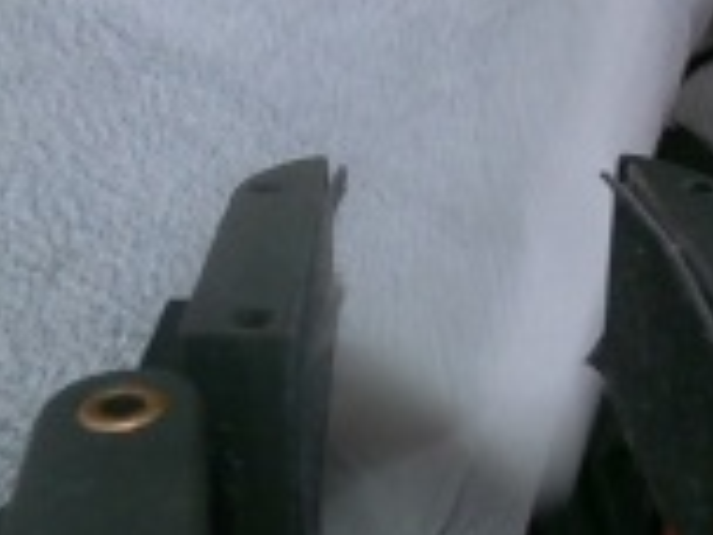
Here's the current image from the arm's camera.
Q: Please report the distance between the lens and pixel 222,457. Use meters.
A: around 0.078 meters
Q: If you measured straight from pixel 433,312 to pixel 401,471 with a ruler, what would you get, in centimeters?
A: around 3.7 centimeters
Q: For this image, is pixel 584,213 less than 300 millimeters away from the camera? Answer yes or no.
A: yes
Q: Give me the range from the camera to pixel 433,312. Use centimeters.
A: around 21.1 centimeters
